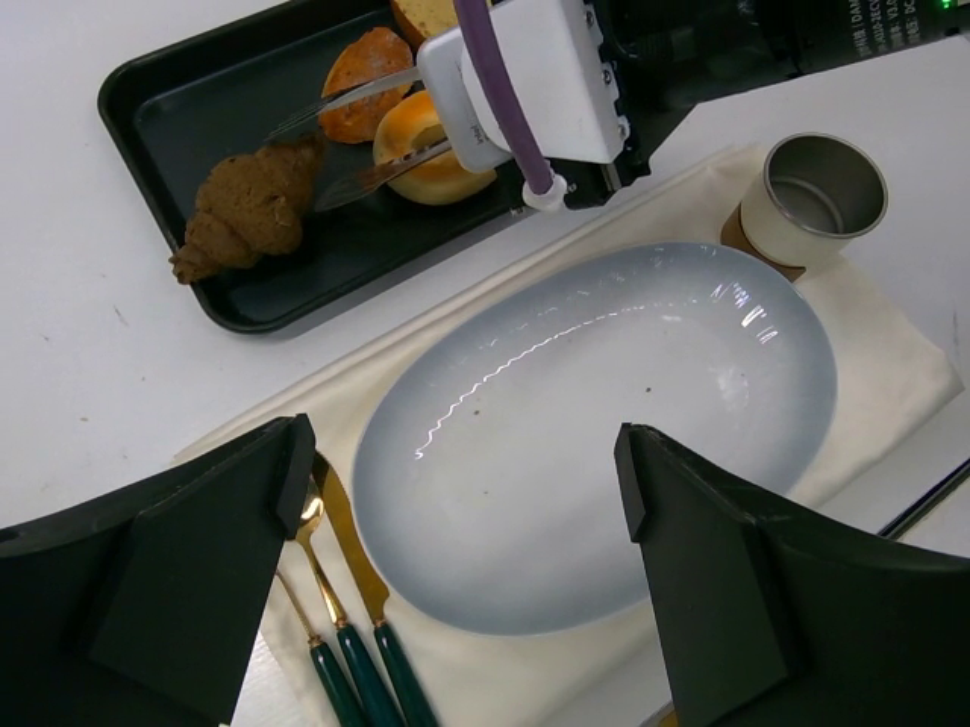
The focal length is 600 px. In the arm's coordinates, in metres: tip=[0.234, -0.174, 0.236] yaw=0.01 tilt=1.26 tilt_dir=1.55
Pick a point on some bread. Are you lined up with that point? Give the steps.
Bread: at (250, 205)
Spot straight below the gripper: (441, 530)
Gap right in the image ≈ -0.121 m
Gap up in the image ≈ 0.181 m
Image right, in the arm's axes = (cos(yaw), sin(yaw)) = (cos(0.01), sin(0.01)) = (1.000, 0.010)
Image up, in the arm's axes = (-sin(yaw), cos(yaw)) = (-0.010, 1.000)
Move = gap right · image right + gap up · image up = -0.121 · (1.000, 0.010) + 0.181 · (-0.010, 1.000) = (-0.123, 0.180) m
Goal = tip + move = (0.234, -0.174) + (-0.123, 0.180) = (0.111, 0.006) m
Distance to move = √((-0.123)² + 0.180²) = 0.218 m
Lined up (within 0.02 m)? 0.218 ≥ 0.02, so no
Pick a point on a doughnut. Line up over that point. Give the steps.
Doughnut: at (434, 165)
Spot straight below the gripper: (441, 530)
Gap right in the image ≈ -0.013 m
Gap up in the image ≈ 0.231 m
Image right, in the arm's axes = (cos(yaw), sin(yaw)) = (cos(0.01), sin(0.01)) = (1.000, 0.010)
Image up, in the arm's axes = (-sin(yaw), cos(yaw)) = (-0.010, 1.000)
Move = gap right · image right + gap up · image up = -0.013 · (1.000, 0.010) + 0.231 · (-0.010, 1.000) = (-0.015, 0.231) m
Goal = tip + move = (0.234, -0.174) + (-0.015, 0.231) = (0.219, 0.057) m
Distance to move = √((-0.015)² + 0.231²) = 0.231 m
Lined up before moving (within 0.02 m)? 0.231 ≥ 0.02, so no
